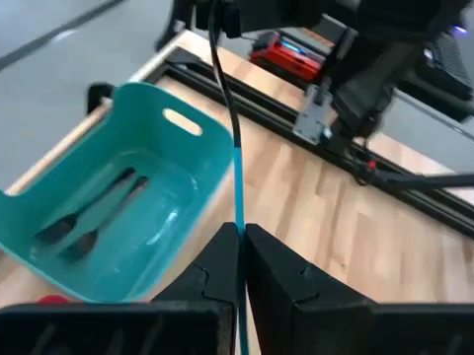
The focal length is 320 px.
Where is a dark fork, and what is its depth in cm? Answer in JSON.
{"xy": [54, 232], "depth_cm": 40.5}
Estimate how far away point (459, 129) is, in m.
2.528
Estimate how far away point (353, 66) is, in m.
0.726
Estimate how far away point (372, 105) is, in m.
0.521
